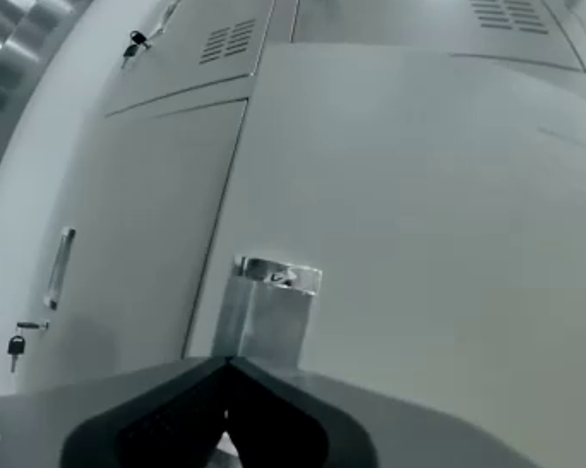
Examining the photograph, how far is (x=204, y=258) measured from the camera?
0.183 meters

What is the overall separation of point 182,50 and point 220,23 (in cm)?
6.2

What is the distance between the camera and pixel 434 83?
168 millimetres

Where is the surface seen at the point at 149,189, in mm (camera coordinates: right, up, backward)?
(-136, 44, -221)

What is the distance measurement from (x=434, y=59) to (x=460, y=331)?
0.189 m

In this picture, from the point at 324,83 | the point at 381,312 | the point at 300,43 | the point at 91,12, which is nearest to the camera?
the point at 381,312

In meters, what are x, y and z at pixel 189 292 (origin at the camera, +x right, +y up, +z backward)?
(-0.076, -0.044, -0.178)

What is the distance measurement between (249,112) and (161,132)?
105 millimetres

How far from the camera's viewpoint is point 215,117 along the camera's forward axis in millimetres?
220

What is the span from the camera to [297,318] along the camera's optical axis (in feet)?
0.498

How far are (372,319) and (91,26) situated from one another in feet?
1.839

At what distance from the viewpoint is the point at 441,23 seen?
17.9cm

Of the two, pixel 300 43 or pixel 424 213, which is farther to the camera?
pixel 300 43

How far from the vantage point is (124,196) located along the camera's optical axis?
0.231m

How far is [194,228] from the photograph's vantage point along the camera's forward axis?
193mm

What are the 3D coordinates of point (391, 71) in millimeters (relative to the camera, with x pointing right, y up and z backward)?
(80, 123, -180)

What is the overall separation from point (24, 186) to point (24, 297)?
0.168m

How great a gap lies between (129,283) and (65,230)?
16.2cm

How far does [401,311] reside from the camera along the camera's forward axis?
0.139m

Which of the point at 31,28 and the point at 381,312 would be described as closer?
the point at 381,312

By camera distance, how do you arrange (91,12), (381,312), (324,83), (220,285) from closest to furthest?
(381,312), (220,285), (324,83), (91,12)

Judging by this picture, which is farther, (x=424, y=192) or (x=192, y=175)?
(x=192, y=175)

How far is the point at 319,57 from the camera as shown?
20.4 cm
